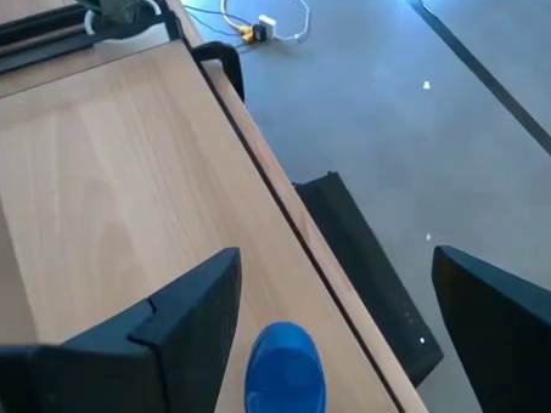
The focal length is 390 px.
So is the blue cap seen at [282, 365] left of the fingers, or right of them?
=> Left.
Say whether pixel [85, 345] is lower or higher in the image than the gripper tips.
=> Lower.
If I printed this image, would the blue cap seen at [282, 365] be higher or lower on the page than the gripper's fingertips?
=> Lower.
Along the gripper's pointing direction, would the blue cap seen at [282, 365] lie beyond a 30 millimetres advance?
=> Yes.
